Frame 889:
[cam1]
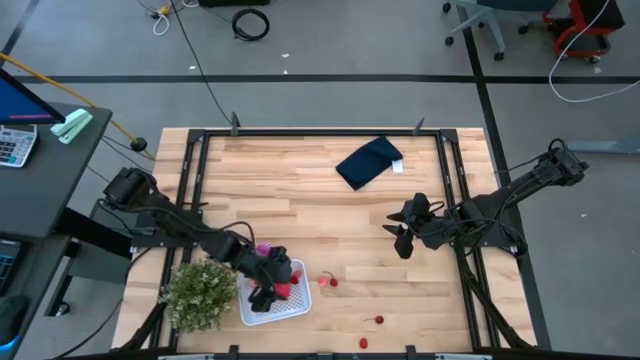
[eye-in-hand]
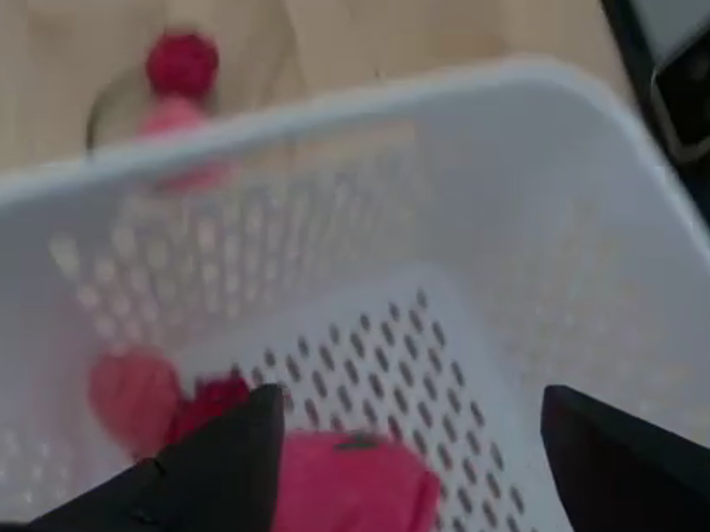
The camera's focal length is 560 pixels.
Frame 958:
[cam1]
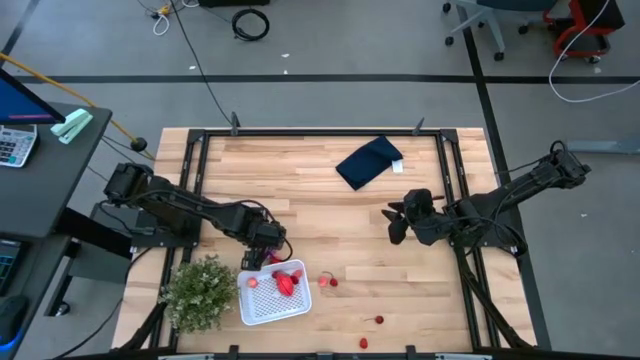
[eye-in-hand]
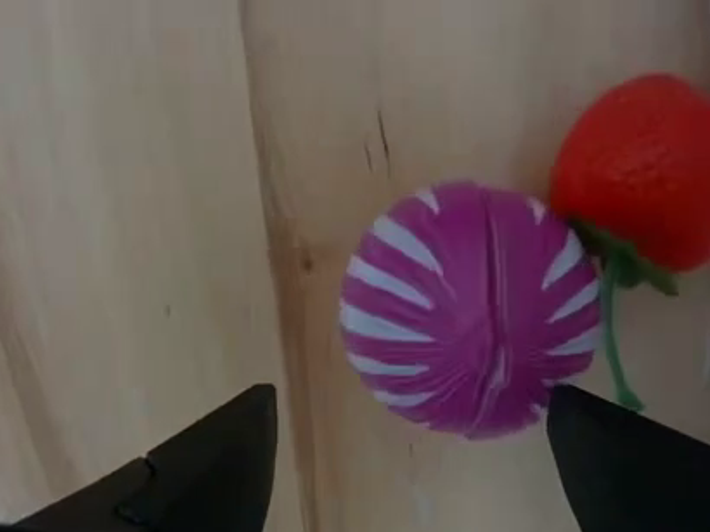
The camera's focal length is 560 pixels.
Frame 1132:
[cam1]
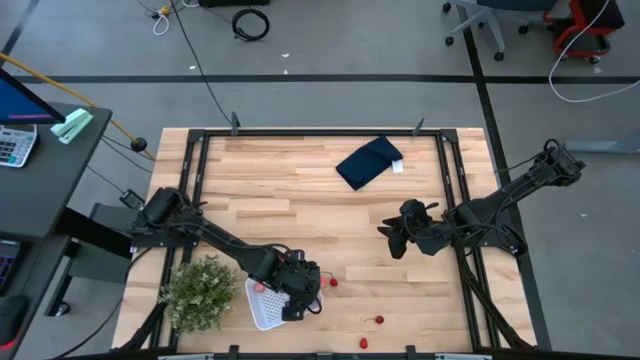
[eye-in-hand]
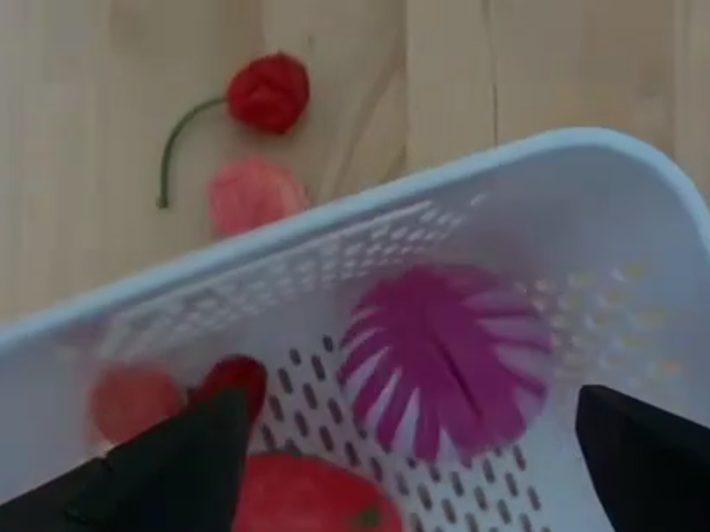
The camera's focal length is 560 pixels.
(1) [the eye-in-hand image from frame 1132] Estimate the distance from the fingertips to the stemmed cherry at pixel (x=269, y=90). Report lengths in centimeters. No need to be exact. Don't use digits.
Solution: Eleven centimetres.
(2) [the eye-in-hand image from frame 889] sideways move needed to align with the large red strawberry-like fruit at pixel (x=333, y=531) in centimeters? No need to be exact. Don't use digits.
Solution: Left by two centimetres.
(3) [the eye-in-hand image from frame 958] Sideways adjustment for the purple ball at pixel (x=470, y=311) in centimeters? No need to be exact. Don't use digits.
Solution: Right by one centimetre.
